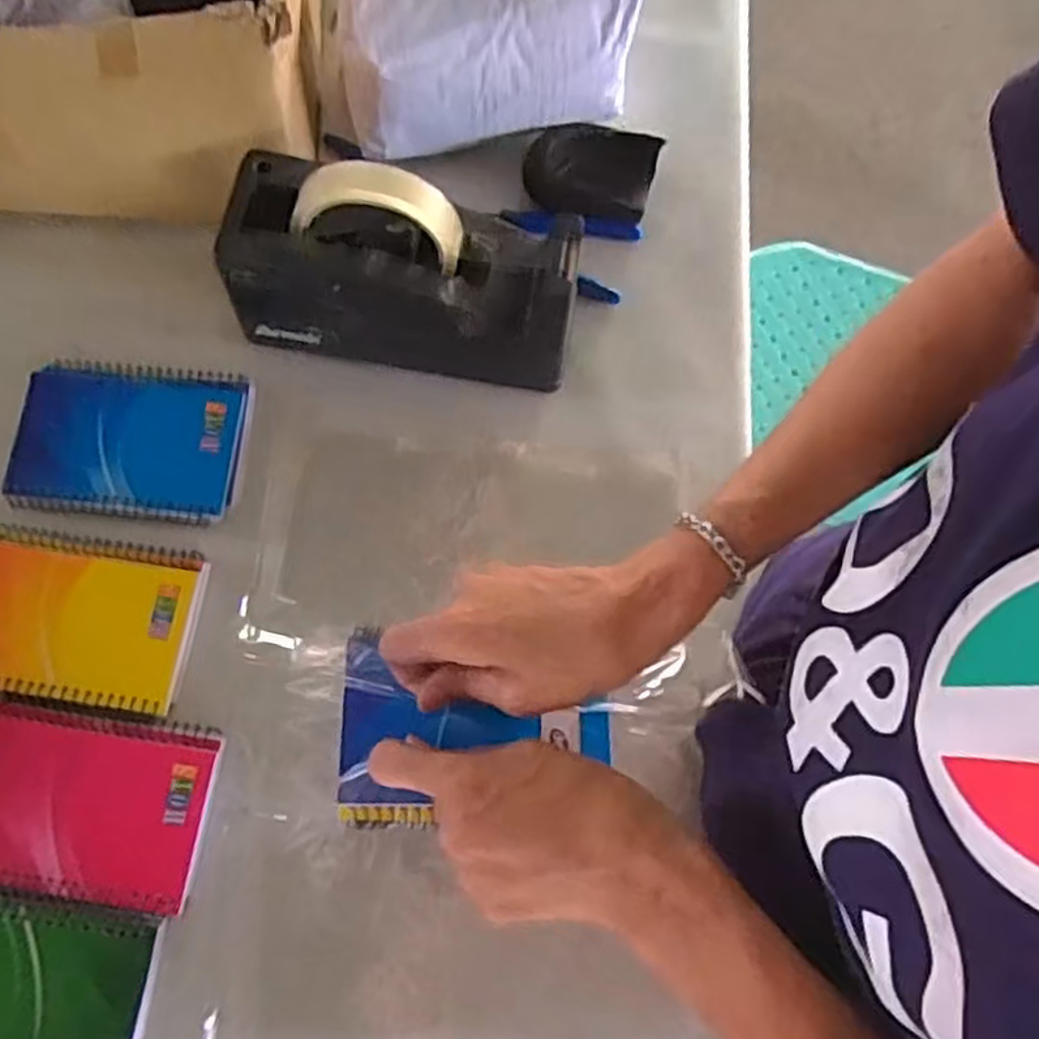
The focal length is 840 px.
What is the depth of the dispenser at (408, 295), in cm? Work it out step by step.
Edge pixels: (215, 238), (572, 307)
Physical span ≈ 21.3 cm
Span in the image = √((572 - 215)² + (307 - 238)²) = 364 px
Depth = focal length · physical span / span in the image = 840 · 21.3 / 364 = 49.2 cm
